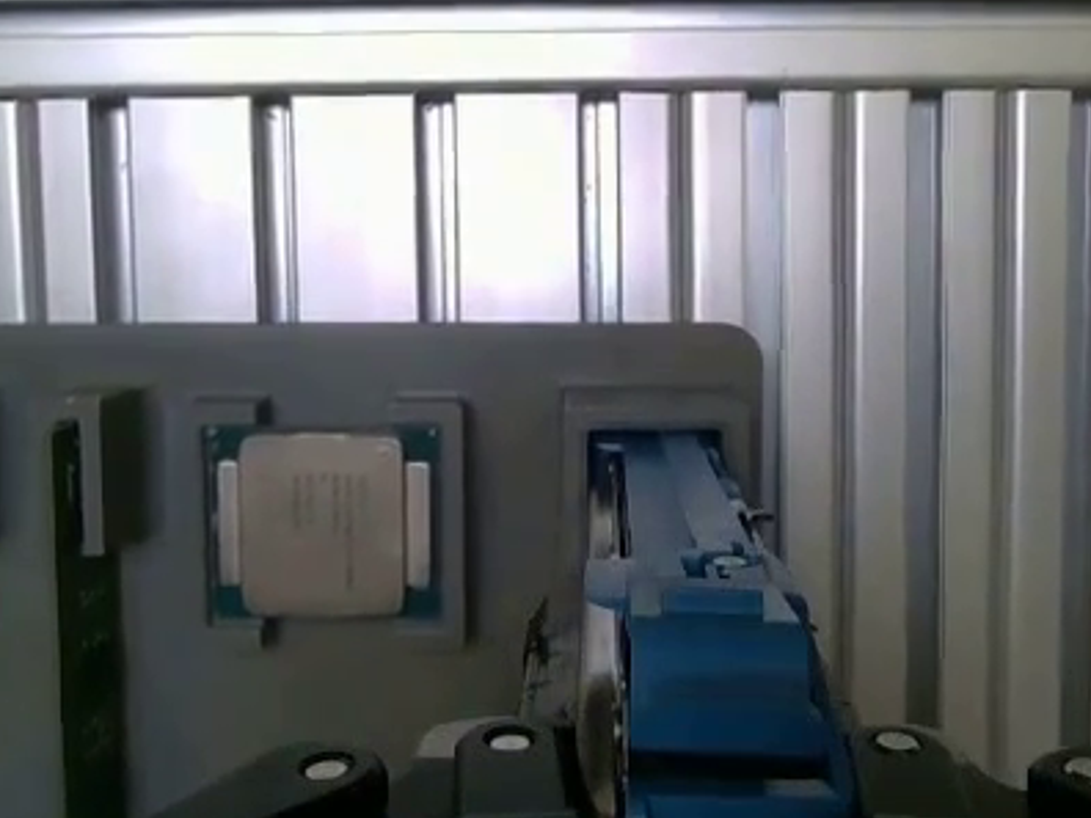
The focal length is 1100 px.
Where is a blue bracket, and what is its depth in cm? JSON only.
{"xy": [742, 783], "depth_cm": 10.8}
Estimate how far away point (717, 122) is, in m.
0.272
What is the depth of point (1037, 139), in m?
0.275
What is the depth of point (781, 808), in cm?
10.4
